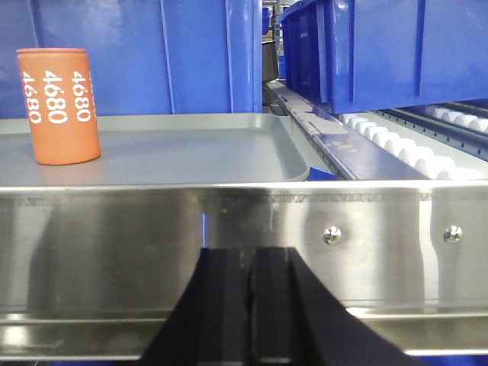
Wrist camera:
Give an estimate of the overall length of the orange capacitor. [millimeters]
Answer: 83 millimetres
